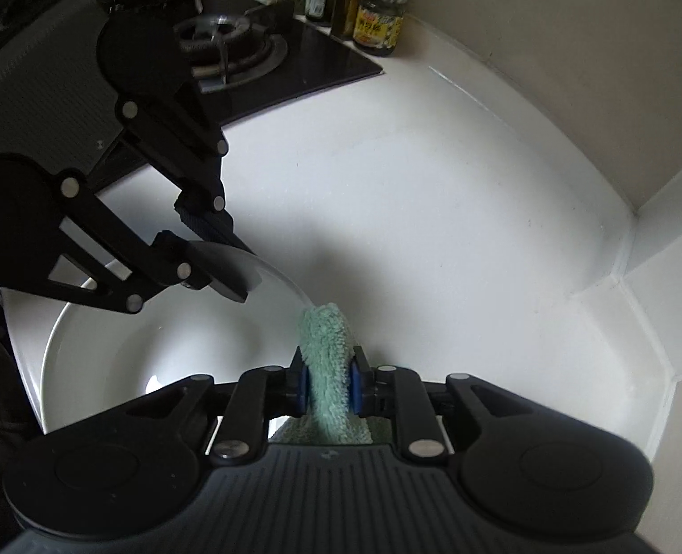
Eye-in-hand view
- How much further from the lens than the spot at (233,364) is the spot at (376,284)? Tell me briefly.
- Around 5.2 cm, I think.
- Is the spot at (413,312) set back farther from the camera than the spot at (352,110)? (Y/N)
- N
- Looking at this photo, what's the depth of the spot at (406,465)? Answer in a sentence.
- It's about 5.3 cm away.
